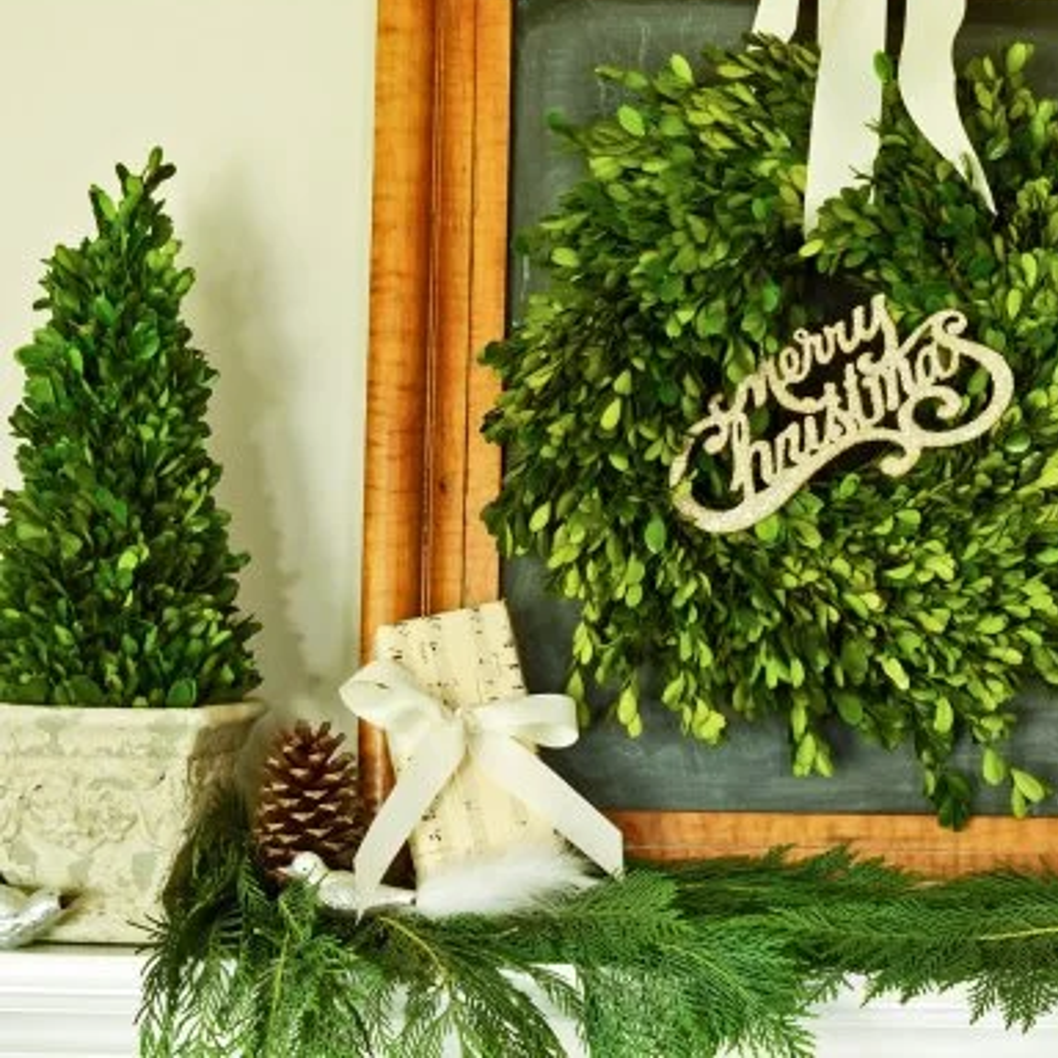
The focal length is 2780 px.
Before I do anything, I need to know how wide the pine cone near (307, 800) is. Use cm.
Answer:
Probably around 5.4 cm.
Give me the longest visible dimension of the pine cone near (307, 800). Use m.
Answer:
It comes to about 0.083 m.
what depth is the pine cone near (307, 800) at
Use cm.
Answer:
Maybe 146.0 cm.
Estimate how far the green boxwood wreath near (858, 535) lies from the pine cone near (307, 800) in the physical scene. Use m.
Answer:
0.322 m
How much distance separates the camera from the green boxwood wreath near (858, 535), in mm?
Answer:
1486 mm from the camera.
